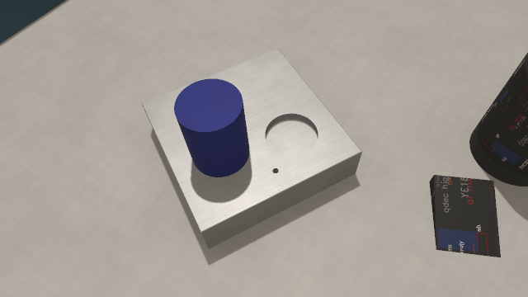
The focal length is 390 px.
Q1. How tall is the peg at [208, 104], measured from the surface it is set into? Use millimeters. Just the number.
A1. 55

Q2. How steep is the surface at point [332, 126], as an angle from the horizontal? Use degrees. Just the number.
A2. 0

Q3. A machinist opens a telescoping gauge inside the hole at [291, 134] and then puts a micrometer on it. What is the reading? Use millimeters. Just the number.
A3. 40

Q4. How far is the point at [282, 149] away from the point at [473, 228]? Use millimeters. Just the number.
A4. 147

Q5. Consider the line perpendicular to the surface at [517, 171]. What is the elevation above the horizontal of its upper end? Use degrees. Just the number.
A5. 1

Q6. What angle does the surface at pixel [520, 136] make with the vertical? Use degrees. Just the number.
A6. 0

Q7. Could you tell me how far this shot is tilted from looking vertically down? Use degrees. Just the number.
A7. 33

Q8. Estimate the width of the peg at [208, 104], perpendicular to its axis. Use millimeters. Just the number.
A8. 43

